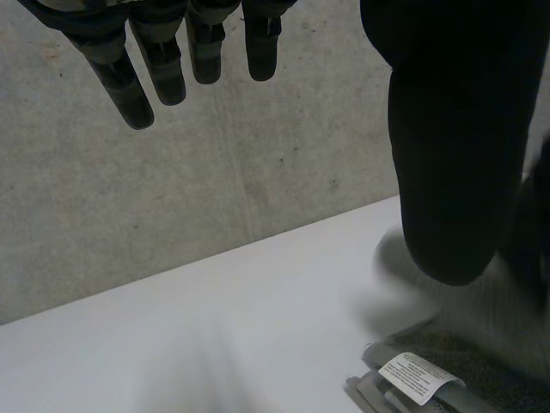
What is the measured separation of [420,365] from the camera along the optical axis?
0.959 ft

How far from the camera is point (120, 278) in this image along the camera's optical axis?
632 millimetres

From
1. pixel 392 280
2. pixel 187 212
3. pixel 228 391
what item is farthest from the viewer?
pixel 187 212

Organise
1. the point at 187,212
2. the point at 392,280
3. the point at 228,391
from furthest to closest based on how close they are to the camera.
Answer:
the point at 187,212, the point at 392,280, the point at 228,391

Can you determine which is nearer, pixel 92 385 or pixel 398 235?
pixel 92 385

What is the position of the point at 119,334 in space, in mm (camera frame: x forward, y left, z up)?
(488, 228, -182)

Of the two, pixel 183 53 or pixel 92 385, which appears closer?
pixel 92 385

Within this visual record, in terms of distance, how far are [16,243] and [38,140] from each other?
17.8 centimetres

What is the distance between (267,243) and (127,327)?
0.30 metres

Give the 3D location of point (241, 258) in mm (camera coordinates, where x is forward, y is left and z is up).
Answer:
(651, 67, -95)

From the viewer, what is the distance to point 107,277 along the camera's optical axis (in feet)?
2.05

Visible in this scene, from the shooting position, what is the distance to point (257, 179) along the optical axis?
2.276ft

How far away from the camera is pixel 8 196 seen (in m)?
0.55

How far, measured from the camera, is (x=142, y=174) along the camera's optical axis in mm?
613

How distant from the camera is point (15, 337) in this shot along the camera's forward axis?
0.52 m

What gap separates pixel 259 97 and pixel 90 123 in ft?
1.00

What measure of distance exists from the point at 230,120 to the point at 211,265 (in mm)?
281

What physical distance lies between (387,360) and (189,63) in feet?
1.85

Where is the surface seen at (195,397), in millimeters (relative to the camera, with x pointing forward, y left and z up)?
(352, 85, -197)

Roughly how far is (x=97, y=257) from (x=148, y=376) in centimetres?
29.9

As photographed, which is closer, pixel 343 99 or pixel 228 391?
pixel 228 391

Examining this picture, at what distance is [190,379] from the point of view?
0.38m

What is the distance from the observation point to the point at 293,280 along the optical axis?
0.55 m
